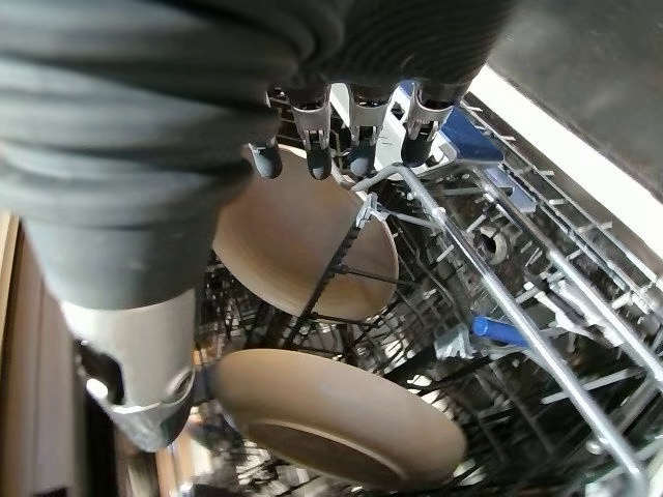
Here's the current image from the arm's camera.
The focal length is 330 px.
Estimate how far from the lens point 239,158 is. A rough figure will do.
3 inches.
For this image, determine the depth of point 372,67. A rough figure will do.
3 inches.
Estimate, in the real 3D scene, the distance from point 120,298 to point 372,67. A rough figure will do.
3 inches.
